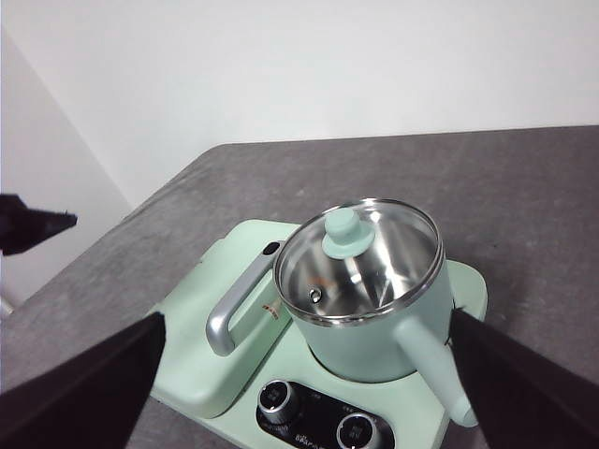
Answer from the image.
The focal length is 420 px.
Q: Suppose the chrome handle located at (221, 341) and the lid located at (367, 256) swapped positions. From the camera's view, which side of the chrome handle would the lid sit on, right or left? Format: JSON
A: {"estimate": "left"}
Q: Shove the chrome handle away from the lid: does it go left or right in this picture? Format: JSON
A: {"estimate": "left"}
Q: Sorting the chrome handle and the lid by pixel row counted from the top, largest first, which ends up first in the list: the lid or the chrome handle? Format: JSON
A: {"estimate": "the chrome handle"}
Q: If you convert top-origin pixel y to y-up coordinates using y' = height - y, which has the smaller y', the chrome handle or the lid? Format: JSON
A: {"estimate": "the chrome handle"}
